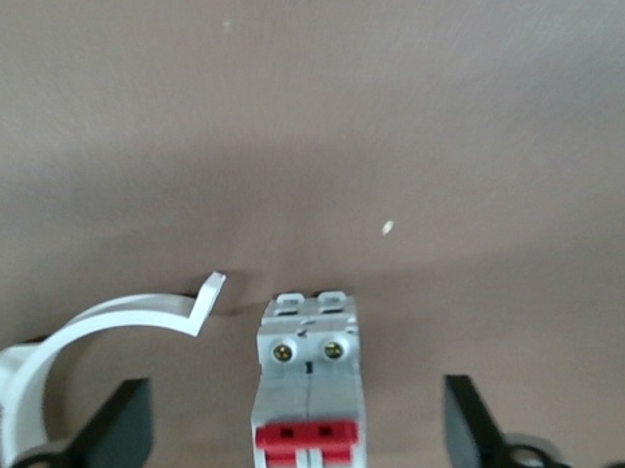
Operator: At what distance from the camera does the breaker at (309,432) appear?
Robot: about 6.5 in
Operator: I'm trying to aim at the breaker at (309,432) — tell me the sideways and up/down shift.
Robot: 0.1 in to the right and 0.6 in down
